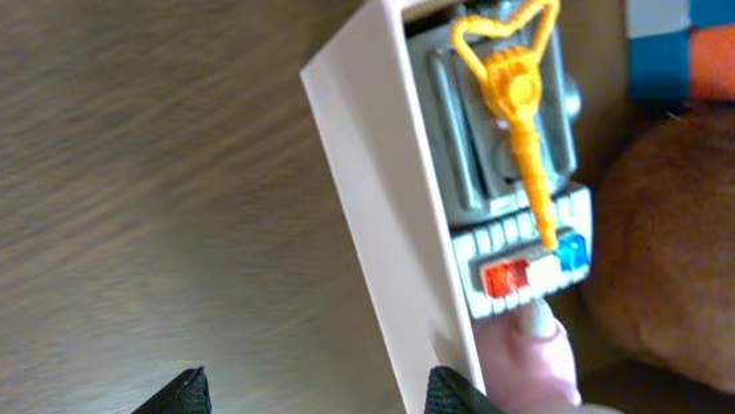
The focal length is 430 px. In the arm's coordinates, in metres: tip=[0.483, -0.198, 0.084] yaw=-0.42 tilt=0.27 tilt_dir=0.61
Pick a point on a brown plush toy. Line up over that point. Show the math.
Brown plush toy: pixel (688, 306)
Where the gripper would land: (289, 270)
Error right in the image ≈ 0.127 m
Error up in the image ≈ 0.003 m
Image right, in the arm's axes = (cos(yaw), sin(yaw)) = (cos(-0.42), sin(-0.42)) = (0.913, -0.408)
Image up, in the arm's axes = (-sin(yaw), cos(yaw)) = (0.408, 0.913)
Move = error right * image right + error up * image up = 0.127 * (0.913, -0.408) + 0.003 * (0.408, 0.913) = (0.117, -0.049) m
New position = tip + move = (0.483, -0.198) + (0.117, -0.049) = (0.600, -0.247) m
Distance to move = sqrt(0.117^2 + (-0.049)^2) = 0.127 m
Lined up to begin with (within 0.02 m)? 0.127 >= 0.02, so no
